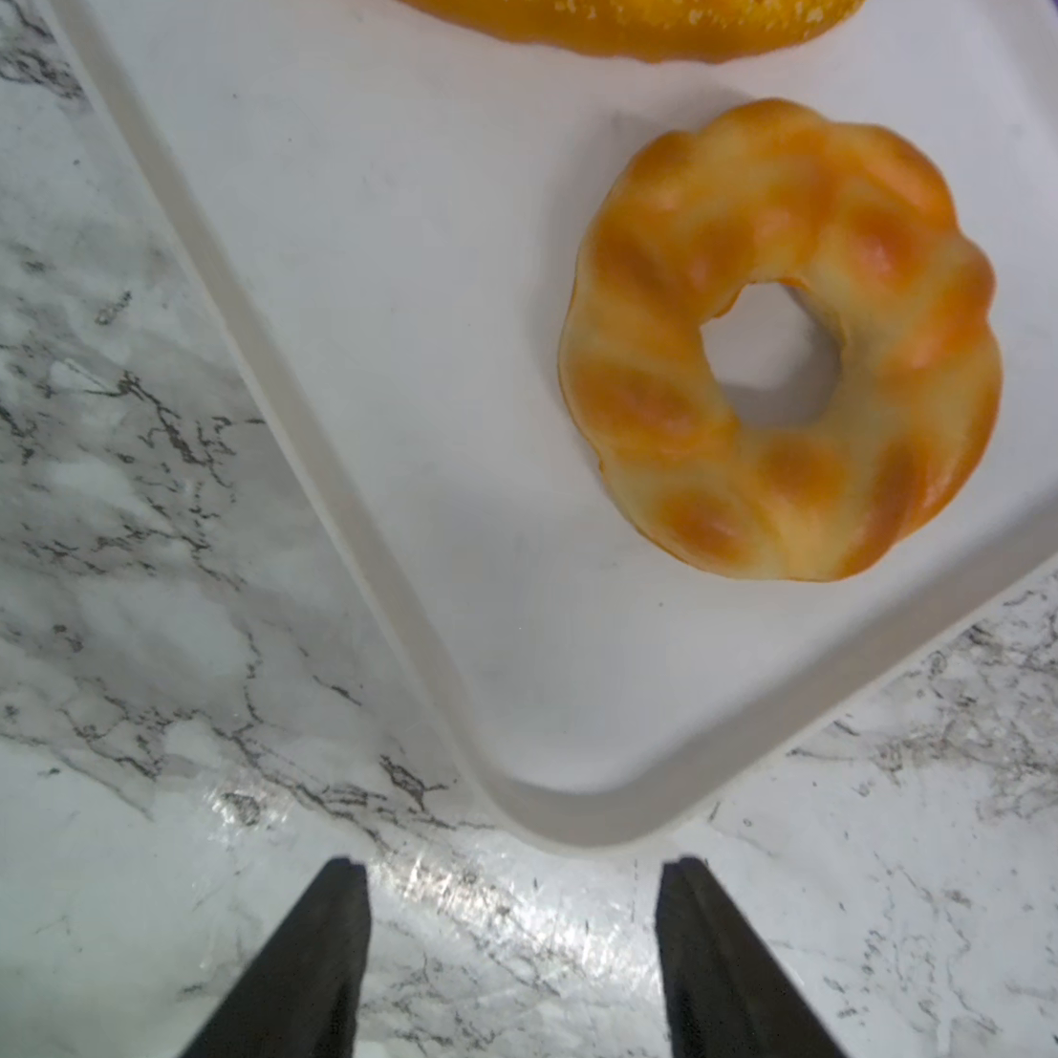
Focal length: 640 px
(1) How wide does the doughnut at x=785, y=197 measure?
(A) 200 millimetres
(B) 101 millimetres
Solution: B
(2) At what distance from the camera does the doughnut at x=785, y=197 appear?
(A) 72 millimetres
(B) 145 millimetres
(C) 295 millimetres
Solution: B
